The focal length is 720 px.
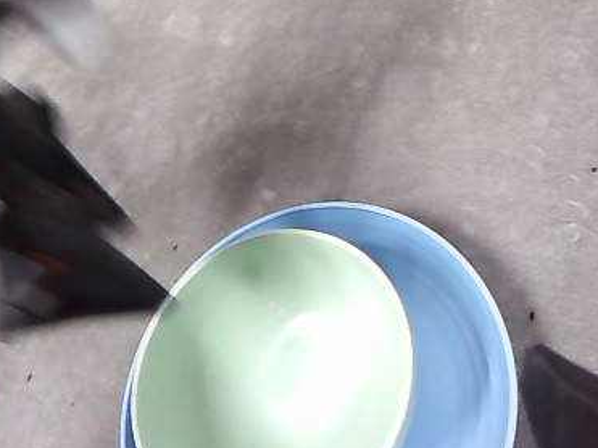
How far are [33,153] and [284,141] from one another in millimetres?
199

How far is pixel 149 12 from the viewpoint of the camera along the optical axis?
573 millimetres

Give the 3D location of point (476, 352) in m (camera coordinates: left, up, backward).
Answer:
(-0.079, -0.057, -0.336)

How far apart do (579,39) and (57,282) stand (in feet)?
0.979

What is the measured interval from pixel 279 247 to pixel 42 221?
0.410 ft

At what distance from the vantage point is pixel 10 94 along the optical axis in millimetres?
282

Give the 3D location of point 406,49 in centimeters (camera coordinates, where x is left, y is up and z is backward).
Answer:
(-6.6, 10.7, -44.6)

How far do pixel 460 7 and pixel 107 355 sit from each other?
299 millimetres

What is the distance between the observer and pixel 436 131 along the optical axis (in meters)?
0.410

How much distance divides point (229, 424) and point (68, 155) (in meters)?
0.159

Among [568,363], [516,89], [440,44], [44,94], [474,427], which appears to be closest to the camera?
[568,363]

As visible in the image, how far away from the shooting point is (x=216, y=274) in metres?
0.367

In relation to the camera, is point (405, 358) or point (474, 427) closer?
point (405, 358)

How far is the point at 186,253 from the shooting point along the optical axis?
1.456ft

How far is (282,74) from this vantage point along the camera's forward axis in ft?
1.571

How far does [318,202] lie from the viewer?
42.1cm

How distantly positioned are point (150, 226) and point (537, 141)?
23.8 cm

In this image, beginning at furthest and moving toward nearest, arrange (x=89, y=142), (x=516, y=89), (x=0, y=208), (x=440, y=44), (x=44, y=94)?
1. (x=44, y=94)
2. (x=89, y=142)
3. (x=440, y=44)
4. (x=516, y=89)
5. (x=0, y=208)

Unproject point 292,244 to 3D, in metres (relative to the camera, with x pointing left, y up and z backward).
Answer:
(0.003, -0.010, -0.356)

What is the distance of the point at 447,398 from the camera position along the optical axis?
33.7 cm

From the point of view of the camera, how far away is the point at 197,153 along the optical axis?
18.82 inches

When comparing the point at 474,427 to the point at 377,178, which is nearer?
the point at 474,427

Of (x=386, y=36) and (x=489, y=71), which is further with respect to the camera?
(x=386, y=36)
